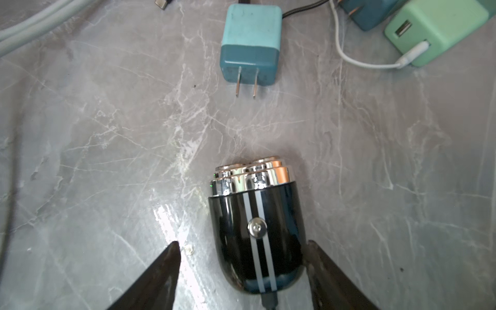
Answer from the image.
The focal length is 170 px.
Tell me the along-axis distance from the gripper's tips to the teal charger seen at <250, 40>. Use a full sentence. Projected onto the approach axis, the distance from the fingertips to the teal charger seen at <250, 40> comes to 7.6 cm.
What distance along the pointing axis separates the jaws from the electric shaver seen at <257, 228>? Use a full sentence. The approach-axis offset between the TCP and the electric shaver seen at <257, 228> is 0.5 cm.
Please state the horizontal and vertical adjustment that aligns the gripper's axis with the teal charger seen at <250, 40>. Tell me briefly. Move 0.5 cm to the right and 9.8 cm up.
